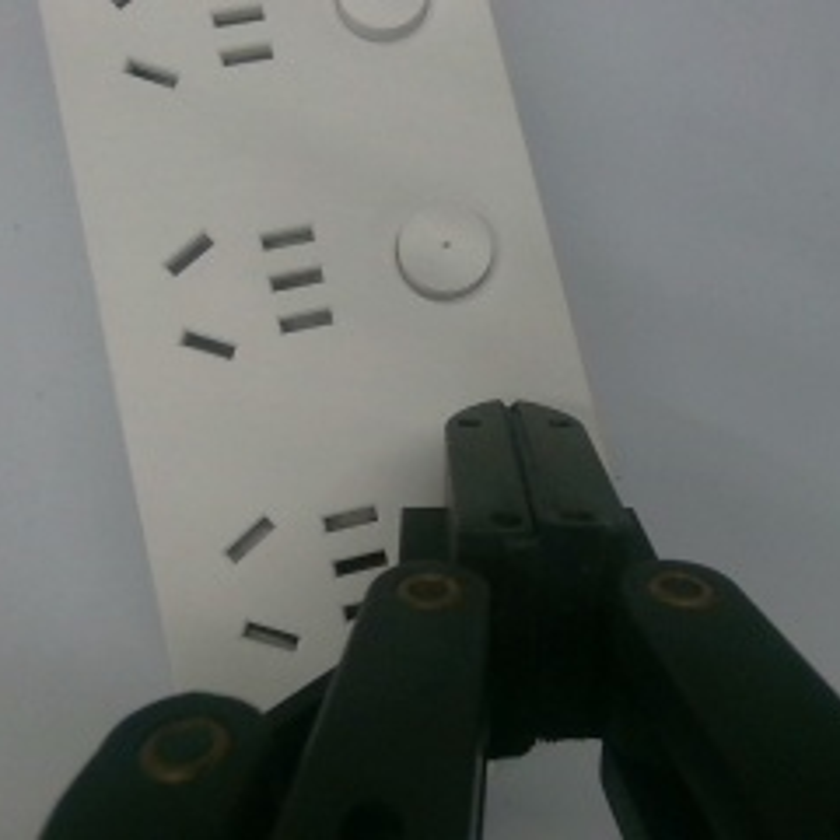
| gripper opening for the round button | 0.5 inches |
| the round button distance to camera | 4.4 inches |
